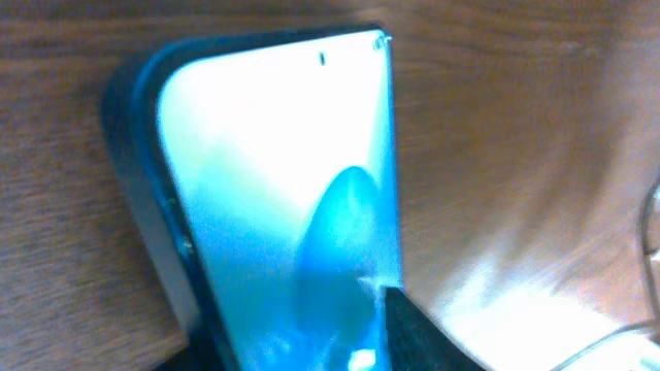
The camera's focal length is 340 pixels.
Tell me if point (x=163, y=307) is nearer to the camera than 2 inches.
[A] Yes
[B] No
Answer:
B
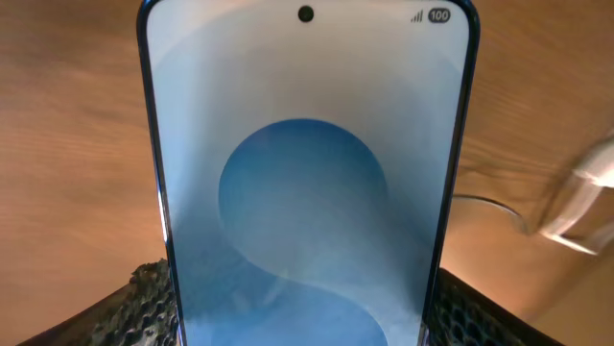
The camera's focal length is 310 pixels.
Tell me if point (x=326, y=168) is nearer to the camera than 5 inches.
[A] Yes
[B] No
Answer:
A
